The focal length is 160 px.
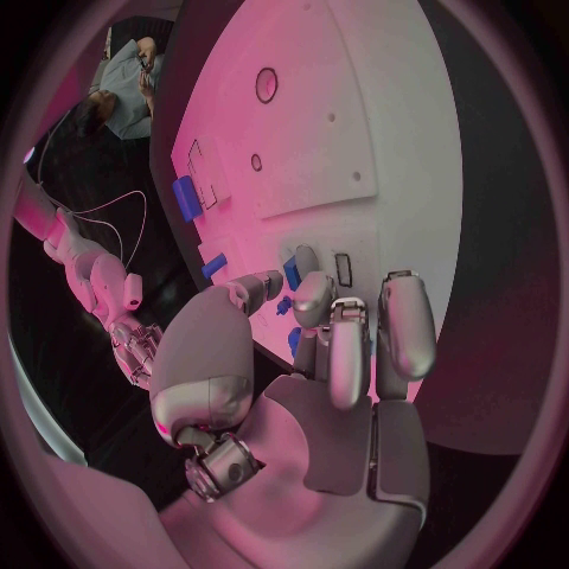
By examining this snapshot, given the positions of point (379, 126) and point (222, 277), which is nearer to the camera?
point (379, 126)

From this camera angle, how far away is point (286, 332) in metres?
0.240

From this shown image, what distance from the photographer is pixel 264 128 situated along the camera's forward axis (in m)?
0.103

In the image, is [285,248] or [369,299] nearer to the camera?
[369,299]

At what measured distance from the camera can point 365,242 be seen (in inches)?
3.92

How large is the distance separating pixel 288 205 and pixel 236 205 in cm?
8.1

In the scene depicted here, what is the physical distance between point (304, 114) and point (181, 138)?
0.227 m

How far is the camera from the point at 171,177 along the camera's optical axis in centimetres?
26.7

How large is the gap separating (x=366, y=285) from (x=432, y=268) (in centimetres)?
4.9

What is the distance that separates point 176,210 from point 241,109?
0.316 metres

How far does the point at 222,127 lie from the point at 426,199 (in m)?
0.184

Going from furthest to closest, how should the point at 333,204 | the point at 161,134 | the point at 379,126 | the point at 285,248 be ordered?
1. the point at 161,134
2. the point at 285,248
3. the point at 333,204
4. the point at 379,126

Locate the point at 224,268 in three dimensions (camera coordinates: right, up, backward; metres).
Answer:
(-0.101, 0.023, -0.252)

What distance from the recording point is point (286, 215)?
0.446ft

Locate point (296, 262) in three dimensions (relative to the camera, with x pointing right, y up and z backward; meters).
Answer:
(0.008, 0.015, -0.131)

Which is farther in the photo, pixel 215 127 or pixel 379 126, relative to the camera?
pixel 215 127

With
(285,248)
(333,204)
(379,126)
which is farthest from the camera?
(285,248)

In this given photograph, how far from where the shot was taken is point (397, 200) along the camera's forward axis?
0.257 feet

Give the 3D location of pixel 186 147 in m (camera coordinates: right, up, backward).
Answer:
(-0.154, 0.171, -0.186)

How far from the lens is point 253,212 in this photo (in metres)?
0.161

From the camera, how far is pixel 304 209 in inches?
4.81

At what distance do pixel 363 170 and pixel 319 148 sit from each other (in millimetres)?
30

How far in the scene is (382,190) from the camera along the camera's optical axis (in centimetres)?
8.2
